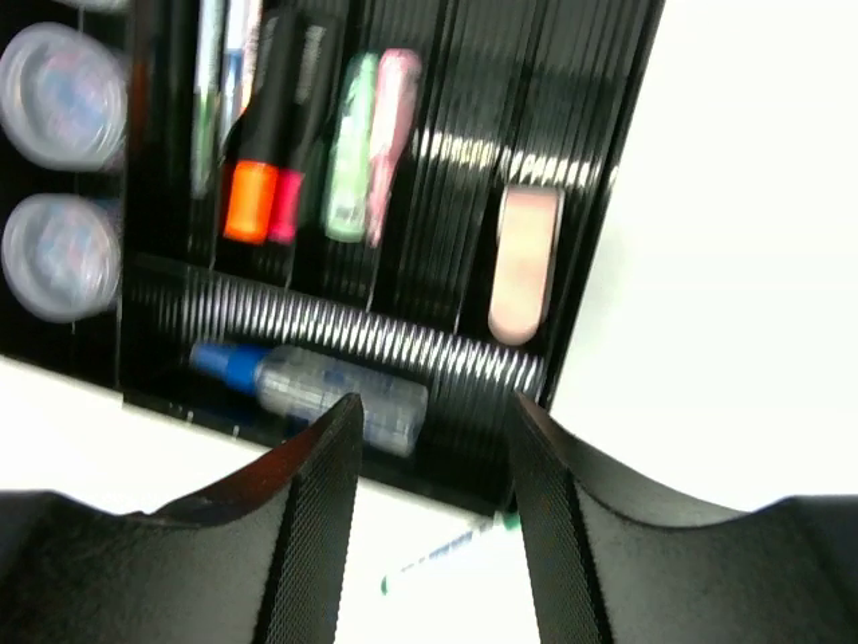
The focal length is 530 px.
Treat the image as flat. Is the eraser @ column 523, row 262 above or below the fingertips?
In the image, the eraser @ column 523, row 262 is above the fingertips.
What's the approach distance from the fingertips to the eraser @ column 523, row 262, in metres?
The eraser @ column 523, row 262: 0.083 m.
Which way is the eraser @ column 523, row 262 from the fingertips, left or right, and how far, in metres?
Around 0.037 m right.
